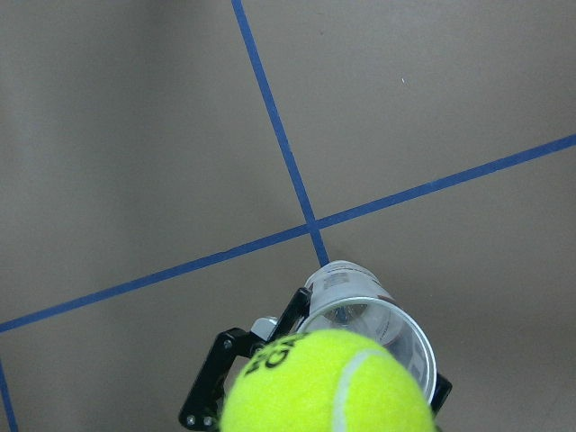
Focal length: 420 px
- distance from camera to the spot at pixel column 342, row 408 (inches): 5.1
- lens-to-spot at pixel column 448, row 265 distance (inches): 16.1
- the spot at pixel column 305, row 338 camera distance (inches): 6.4
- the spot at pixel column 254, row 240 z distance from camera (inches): 17.3
